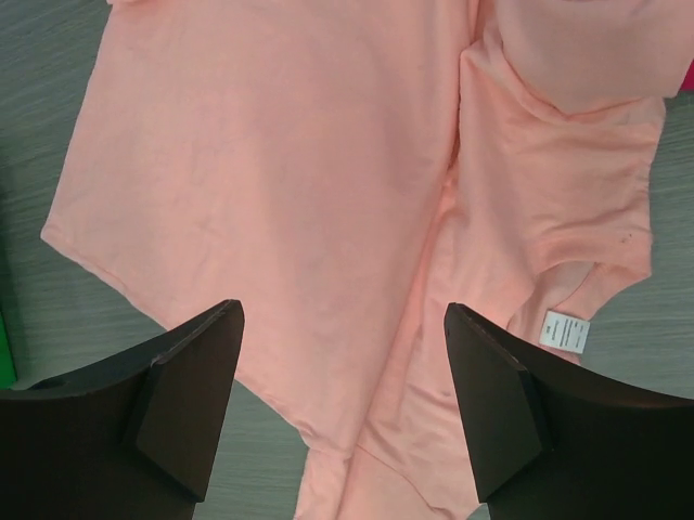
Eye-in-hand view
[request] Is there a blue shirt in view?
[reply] No.
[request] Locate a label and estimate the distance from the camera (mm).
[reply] <566, 332>, 320mm
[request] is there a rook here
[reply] No.
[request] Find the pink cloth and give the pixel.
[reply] <282, 163>
